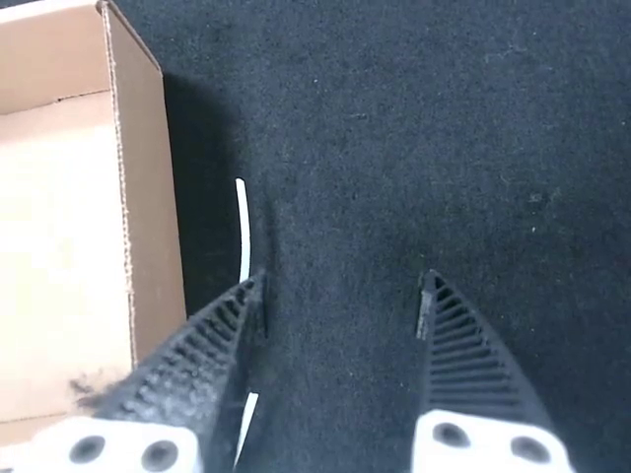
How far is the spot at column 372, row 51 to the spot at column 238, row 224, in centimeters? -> ~9.4 cm.
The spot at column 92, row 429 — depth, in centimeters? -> ~7.7 cm.
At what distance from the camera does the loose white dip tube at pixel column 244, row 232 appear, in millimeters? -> ~184 mm.
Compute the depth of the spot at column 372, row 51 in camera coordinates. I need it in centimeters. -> ~19.4 cm.
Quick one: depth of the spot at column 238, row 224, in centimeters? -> ~18.6 cm.
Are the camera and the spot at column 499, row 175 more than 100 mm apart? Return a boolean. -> True
